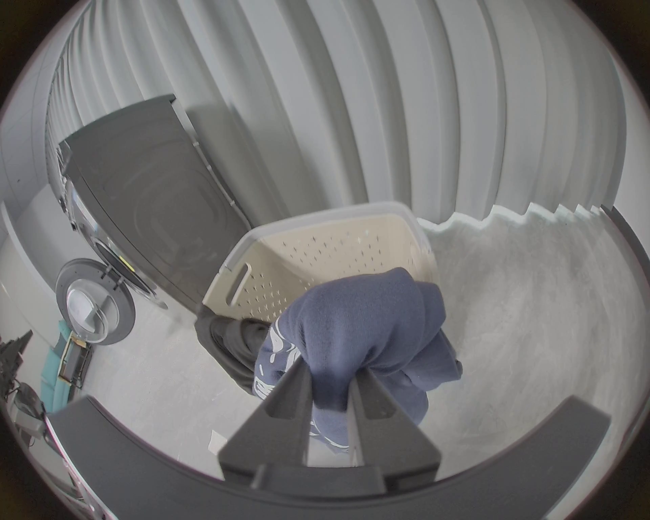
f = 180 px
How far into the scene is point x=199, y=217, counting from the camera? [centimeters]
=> It's roughly 47.6 centimeters from the lens.
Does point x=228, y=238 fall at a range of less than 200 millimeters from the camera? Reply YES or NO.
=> NO
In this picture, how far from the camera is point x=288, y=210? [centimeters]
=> Estimated at 75.4 centimeters.
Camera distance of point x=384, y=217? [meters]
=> About 0.324 meters.
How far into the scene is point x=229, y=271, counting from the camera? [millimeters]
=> Looks like 361 millimeters.
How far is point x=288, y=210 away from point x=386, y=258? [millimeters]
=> About 516 millimeters.
